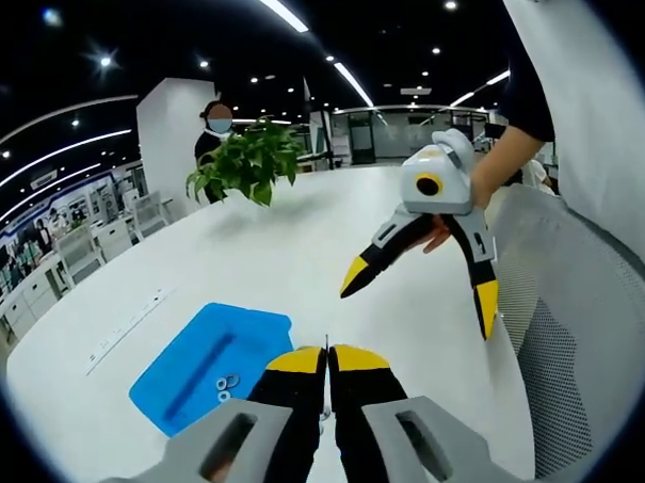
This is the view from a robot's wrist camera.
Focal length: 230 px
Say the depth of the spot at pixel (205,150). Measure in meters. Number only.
1.399
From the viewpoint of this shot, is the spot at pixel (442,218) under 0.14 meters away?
No
